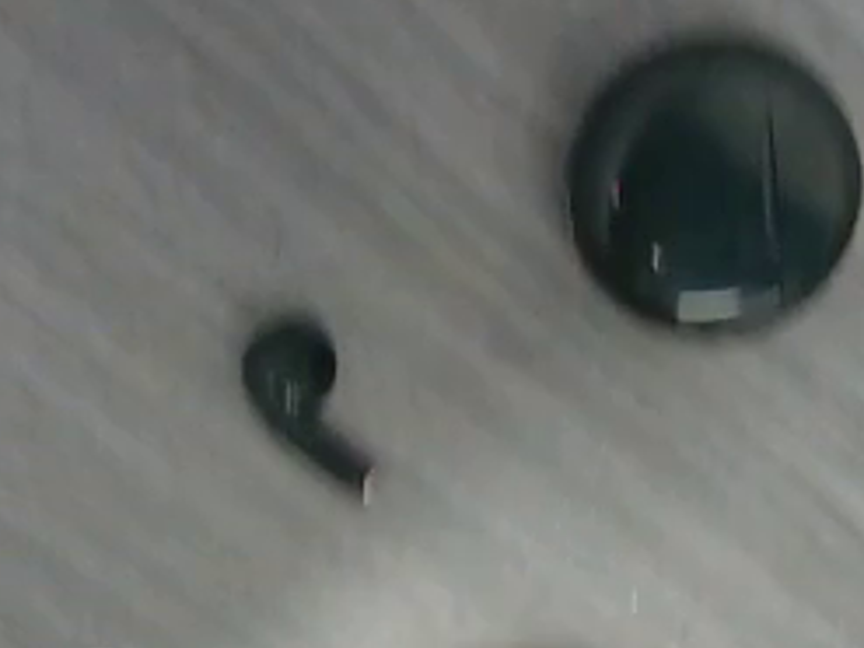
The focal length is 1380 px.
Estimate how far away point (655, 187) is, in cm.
21.5
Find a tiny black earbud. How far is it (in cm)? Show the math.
Location: (292, 369)
Edge pixels: (274, 320), (322, 470)
Span in pixels = √((322 − 274)² + (470 − 320)²) = 157 px
Actual span ≈ 2.7 cm
Distance from the camera = focal length × actual span / span in pixels = 1380 × 2.7 / 157 = 23.7 cm
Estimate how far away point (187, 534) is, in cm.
23.4
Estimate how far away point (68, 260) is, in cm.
21.8
